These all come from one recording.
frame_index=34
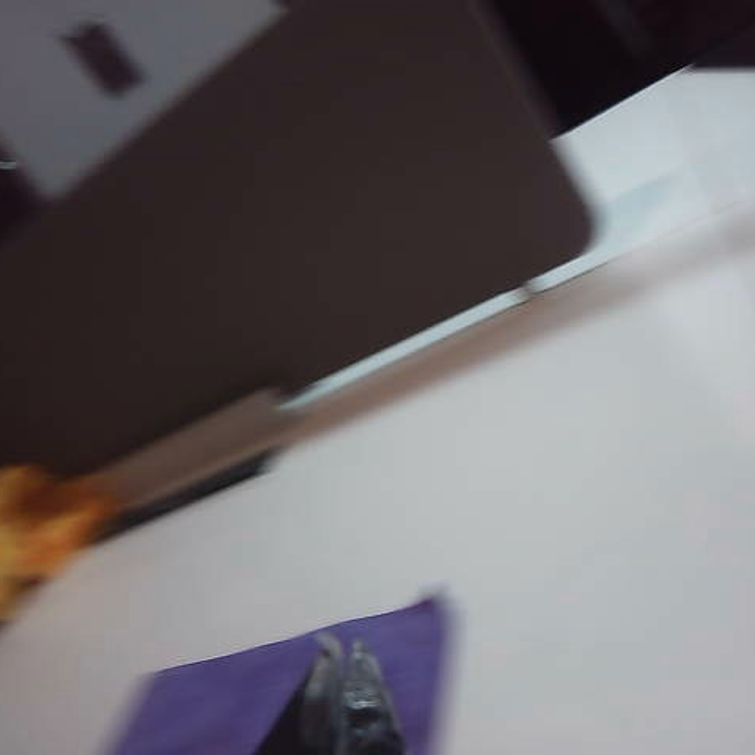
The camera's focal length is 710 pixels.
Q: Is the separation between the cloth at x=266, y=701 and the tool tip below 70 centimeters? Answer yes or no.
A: yes
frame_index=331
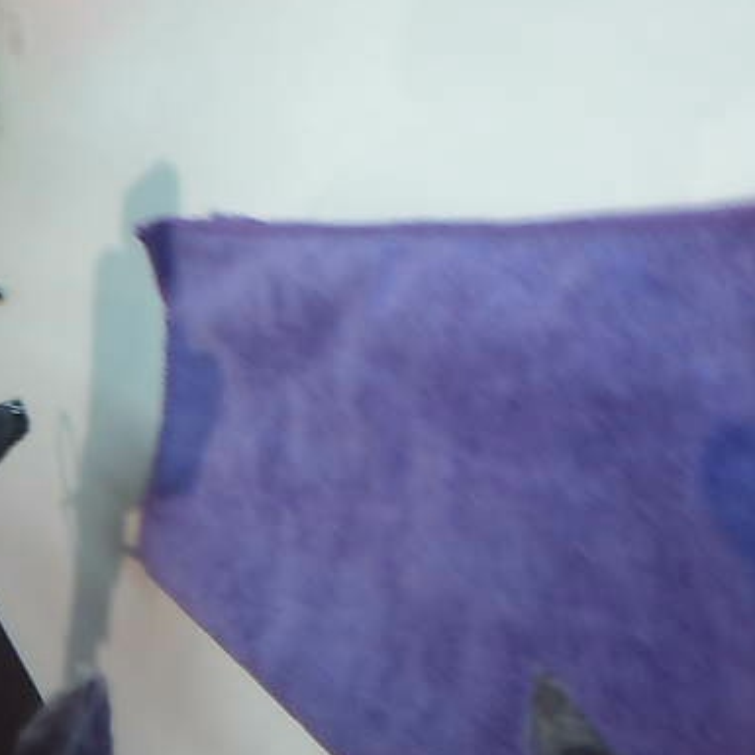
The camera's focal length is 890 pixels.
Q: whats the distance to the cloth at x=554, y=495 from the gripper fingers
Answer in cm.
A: 10.7 centimeters
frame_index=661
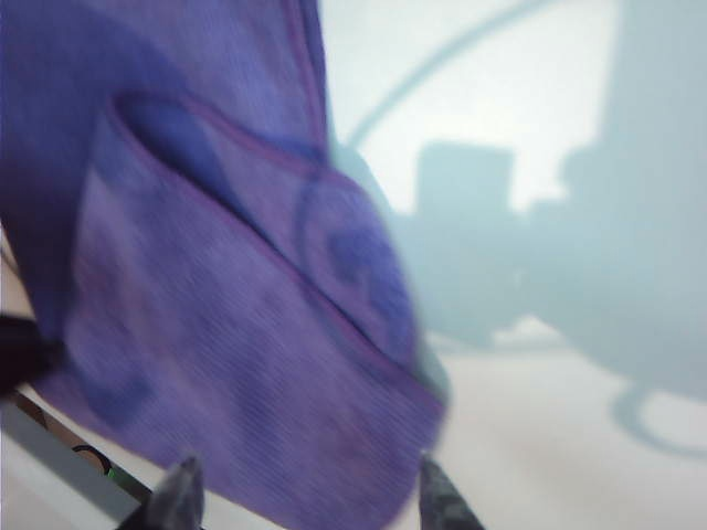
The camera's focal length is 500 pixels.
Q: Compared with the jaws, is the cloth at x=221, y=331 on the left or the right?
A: left
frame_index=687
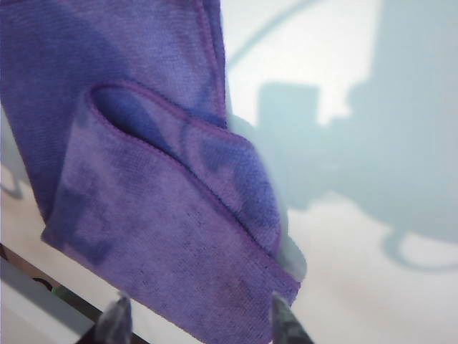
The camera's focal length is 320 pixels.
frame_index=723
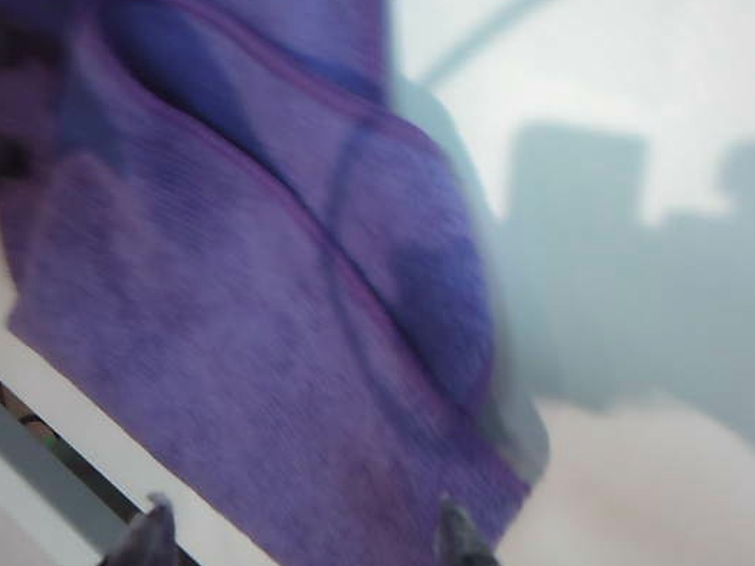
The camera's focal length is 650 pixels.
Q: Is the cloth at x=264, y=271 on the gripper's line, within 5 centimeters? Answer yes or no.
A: yes
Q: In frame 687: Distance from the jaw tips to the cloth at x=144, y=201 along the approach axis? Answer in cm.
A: 9.2 centimeters
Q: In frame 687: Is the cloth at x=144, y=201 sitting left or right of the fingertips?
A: left
